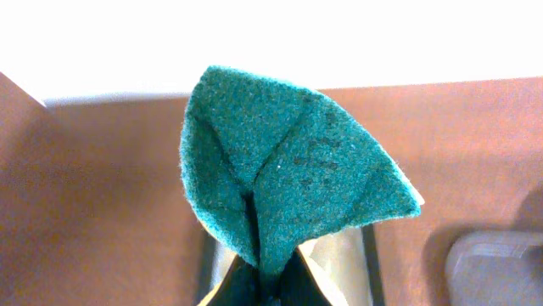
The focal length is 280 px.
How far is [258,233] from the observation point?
78 millimetres

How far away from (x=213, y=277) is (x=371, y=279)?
0.178 metres

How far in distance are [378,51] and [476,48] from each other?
0.447 ft

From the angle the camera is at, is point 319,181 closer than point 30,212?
Yes

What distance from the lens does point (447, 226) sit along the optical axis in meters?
0.322

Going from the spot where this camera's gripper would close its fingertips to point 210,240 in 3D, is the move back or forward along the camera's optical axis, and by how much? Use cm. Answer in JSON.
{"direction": "forward", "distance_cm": 25.1}

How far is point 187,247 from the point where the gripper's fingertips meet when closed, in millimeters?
294

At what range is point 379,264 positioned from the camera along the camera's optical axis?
1.022 ft

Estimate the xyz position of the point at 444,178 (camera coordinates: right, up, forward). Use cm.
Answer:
(22.2, -3.1, 35.3)

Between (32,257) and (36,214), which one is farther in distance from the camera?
(36,214)

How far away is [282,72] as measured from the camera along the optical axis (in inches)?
17.60

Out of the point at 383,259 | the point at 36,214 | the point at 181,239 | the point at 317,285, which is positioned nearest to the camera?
the point at 317,285

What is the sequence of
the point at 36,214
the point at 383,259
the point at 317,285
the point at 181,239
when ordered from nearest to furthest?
the point at 317,285
the point at 383,259
the point at 181,239
the point at 36,214

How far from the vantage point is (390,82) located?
446 millimetres

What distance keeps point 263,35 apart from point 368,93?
0.623 feet

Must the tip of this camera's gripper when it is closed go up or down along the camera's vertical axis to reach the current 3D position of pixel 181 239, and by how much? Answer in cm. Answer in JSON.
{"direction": "down", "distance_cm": 7.8}

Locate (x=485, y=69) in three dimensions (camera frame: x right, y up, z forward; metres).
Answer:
(0.329, 0.131, 0.420)

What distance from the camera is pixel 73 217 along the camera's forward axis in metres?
0.405

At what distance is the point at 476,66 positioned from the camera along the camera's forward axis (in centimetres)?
41.8

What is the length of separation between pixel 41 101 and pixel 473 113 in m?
0.764

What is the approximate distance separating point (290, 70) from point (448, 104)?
24.4 centimetres

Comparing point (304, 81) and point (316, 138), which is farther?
point (304, 81)

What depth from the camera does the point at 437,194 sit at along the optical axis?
1.127 ft

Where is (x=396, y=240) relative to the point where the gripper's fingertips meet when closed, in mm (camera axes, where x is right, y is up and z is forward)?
(147, -68, 227)

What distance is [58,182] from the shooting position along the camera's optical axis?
0.444m

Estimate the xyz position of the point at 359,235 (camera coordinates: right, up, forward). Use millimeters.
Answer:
(103, -96, 326)

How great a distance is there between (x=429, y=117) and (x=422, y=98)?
38mm
